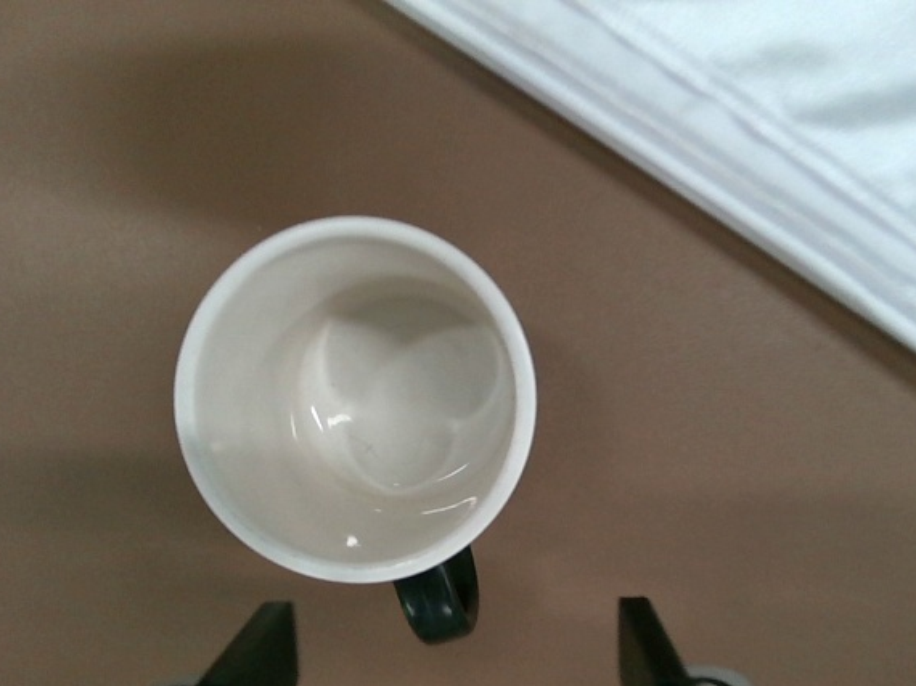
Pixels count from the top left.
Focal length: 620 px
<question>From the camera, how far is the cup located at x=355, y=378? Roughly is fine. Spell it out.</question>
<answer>two hundred twenty-four millimetres</answer>
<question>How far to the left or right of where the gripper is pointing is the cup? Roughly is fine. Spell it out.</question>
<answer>left by forty-one millimetres</answer>
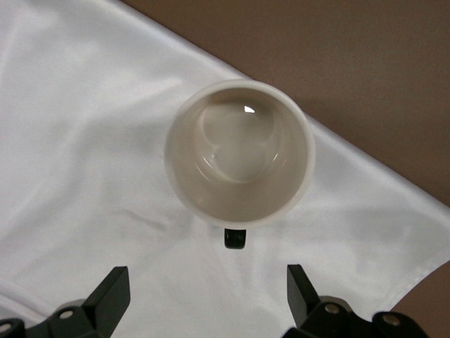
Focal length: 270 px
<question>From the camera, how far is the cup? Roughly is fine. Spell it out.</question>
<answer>two hundred fifty-five millimetres</answer>
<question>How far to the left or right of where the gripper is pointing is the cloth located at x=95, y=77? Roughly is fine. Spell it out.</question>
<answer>left by one hundred eight millimetres</answer>
